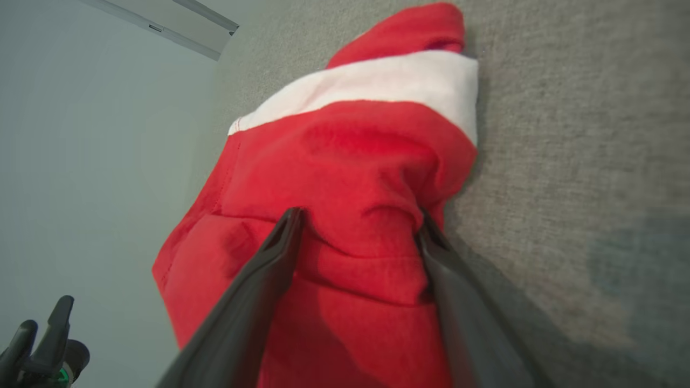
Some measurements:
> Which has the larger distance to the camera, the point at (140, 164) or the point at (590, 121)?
point at (140, 164)
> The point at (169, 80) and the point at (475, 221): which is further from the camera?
point at (169, 80)
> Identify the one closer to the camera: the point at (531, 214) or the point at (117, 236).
point at (531, 214)
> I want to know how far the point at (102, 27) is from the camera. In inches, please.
22.4
